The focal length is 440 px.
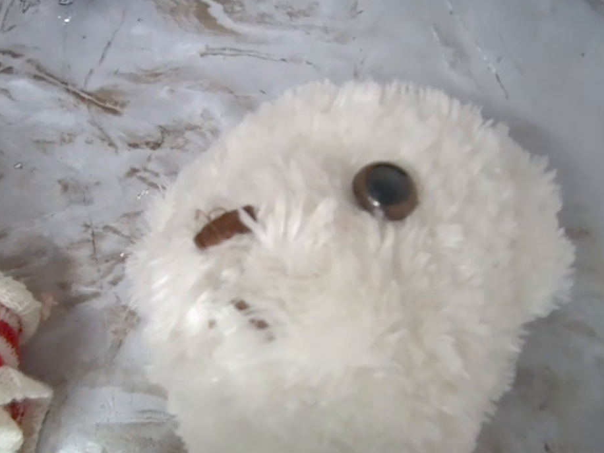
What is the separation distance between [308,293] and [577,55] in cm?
17.7

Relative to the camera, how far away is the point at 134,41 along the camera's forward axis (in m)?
0.226

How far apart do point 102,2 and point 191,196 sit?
0.157 m

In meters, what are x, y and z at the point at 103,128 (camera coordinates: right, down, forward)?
(-0.095, -0.043, 0.214)

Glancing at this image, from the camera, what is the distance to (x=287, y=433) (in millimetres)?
110

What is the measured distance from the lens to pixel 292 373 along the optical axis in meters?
0.110

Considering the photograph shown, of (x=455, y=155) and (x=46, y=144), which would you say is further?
(x=46, y=144)

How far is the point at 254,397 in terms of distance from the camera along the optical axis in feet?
0.364

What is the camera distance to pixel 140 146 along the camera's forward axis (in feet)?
0.688

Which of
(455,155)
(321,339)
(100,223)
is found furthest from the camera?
(100,223)

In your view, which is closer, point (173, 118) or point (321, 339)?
point (321, 339)

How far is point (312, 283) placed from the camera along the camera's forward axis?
113 mm

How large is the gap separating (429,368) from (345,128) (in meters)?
0.067

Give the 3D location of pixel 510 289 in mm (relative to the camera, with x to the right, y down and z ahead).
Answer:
(57, 17, 124)

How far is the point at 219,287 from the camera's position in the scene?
115 mm

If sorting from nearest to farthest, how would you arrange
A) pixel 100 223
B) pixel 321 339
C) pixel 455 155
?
1. pixel 321 339
2. pixel 455 155
3. pixel 100 223

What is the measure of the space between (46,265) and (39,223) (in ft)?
0.064

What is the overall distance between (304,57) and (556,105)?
4.42 inches

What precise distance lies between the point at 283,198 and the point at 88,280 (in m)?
0.120

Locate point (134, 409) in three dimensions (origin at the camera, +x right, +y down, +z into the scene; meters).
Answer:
(-0.071, 0.072, 0.176)

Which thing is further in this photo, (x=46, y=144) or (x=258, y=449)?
(x=46, y=144)

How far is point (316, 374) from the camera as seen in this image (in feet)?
0.359

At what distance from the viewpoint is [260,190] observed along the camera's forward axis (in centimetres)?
12.2
